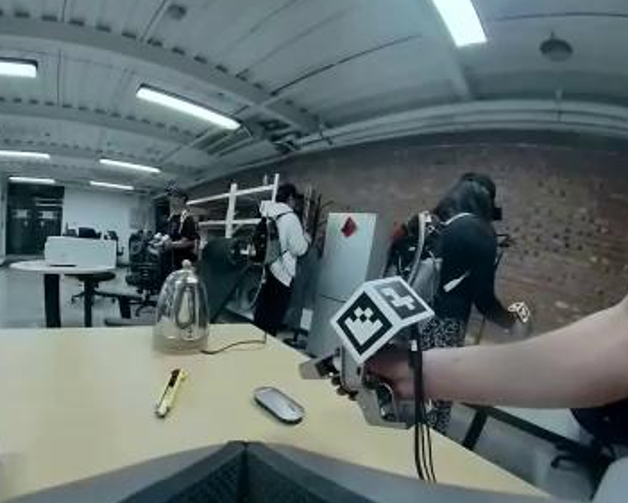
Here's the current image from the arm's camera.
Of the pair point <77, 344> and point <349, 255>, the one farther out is point <349, 255>.
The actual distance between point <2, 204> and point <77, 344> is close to 6.51 m.
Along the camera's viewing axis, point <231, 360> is 0.62 m out.
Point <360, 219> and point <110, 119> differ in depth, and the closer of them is point <360, 219>.
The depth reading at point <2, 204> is 3.39 m.
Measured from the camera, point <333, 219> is 2.81 m away.
